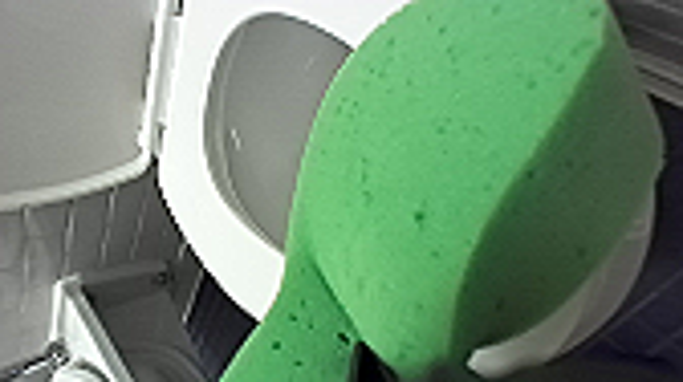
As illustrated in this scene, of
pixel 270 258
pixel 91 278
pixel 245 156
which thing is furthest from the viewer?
pixel 91 278

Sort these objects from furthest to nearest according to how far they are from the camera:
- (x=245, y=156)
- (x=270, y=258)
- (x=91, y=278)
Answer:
(x=91, y=278), (x=245, y=156), (x=270, y=258)

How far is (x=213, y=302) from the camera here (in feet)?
4.070

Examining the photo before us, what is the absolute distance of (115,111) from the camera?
1.378 feet

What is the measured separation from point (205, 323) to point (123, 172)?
0.996m

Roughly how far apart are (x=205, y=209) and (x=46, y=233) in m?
0.603

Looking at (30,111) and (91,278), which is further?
(91,278)

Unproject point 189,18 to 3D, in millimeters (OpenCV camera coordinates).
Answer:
(-154, -191, 382)

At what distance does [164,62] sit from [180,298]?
1.085 meters

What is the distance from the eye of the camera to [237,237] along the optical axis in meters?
0.389

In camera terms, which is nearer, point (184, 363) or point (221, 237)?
point (221, 237)

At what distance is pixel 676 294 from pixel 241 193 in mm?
602

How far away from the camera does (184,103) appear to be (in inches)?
16.22

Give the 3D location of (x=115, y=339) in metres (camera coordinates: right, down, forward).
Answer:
(-0.580, 0.390, 0.947)

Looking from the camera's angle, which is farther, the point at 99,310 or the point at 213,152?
the point at 99,310

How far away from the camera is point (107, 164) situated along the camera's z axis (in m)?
0.441

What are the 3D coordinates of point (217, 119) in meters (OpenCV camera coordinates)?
(-0.133, -0.087, 0.414)

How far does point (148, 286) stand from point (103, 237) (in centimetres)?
24.8

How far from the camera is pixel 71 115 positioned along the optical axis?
398mm

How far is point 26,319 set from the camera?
34.65 inches

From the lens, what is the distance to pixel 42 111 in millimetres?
381

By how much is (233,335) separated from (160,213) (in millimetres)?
492

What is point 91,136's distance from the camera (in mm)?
418
